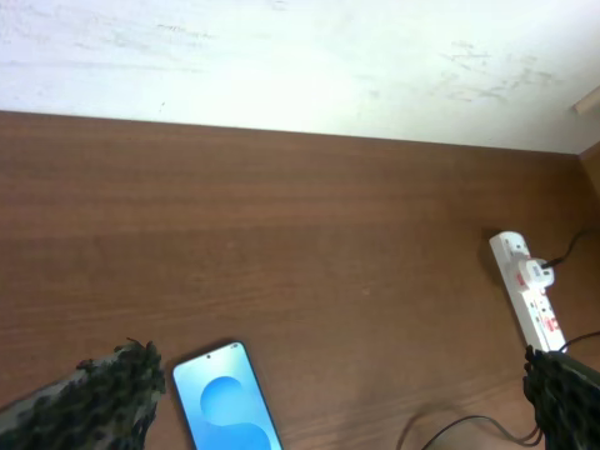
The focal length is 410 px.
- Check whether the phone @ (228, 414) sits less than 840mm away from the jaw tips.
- yes
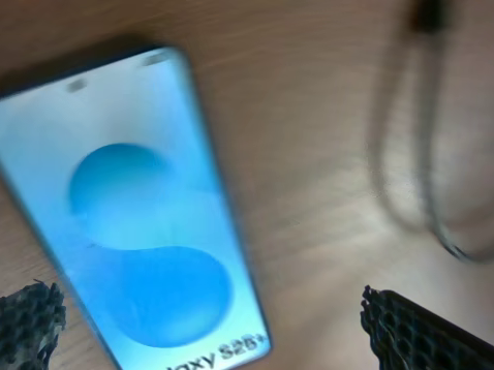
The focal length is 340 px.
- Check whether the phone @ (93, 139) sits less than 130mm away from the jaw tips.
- yes
